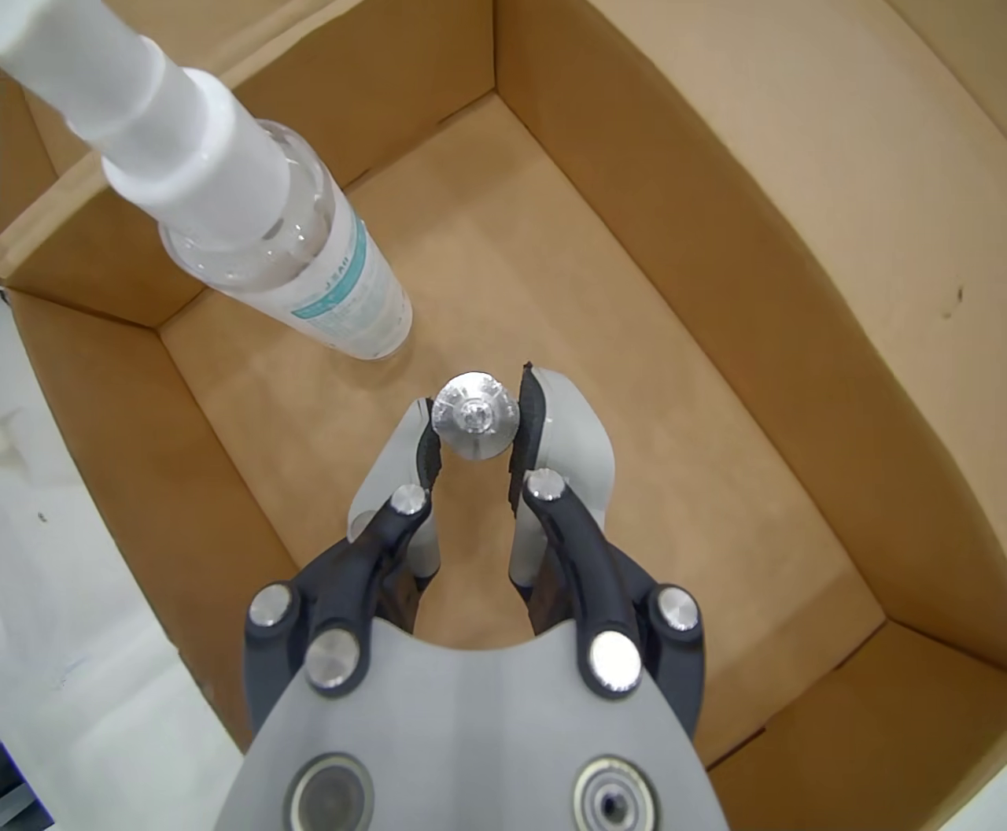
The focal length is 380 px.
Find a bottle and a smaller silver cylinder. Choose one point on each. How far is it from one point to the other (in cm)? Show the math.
Bottle: pixel (253, 215), depth ≈ 7.1 cm
Smaller silver cylinder: pixel (477, 416), depth ≈ 10.9 cm
Offset across the image ≈ 5.8 cm
Depth offset = 10.9 - 7.1 = 3.8 cm
Distance = sqrt(offset across the image^2 + depth offset^2) = sqrt(5.8^2 + 3.8^2) = 6.9 cm
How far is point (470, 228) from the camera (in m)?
0.173
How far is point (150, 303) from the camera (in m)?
0.161
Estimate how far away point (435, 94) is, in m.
0.161
